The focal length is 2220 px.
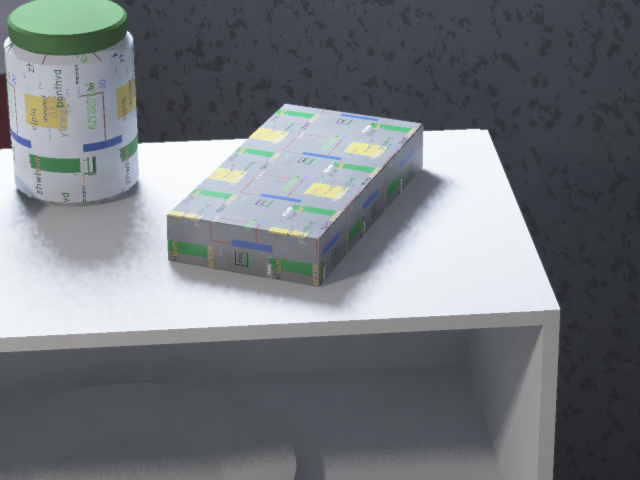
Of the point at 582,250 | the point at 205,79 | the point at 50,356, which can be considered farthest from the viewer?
the point at 205,79

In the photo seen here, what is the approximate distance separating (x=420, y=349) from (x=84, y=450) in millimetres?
282

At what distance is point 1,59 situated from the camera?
204.44 inches

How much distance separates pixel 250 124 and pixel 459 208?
59.8 cm

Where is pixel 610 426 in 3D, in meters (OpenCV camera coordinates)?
(0.251, 0.161, 1.916)

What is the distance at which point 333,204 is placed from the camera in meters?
1.454

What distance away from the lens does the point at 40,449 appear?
5.284 ft

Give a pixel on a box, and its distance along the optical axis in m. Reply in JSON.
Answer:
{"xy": [296, 194], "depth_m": 1.469}

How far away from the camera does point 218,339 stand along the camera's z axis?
1.379 metres

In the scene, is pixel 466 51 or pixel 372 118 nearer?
pixel 372 118

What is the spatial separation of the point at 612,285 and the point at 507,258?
16.59 inches

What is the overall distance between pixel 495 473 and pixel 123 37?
0.409 meters

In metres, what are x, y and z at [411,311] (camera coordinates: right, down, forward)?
(0.057, 0.045, 1.392)

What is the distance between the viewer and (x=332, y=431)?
164.5 cm

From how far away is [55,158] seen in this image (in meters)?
1.514

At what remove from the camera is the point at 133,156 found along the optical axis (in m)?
1.546

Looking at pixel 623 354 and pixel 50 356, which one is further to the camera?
pixel 623 354

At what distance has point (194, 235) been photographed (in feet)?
4.729
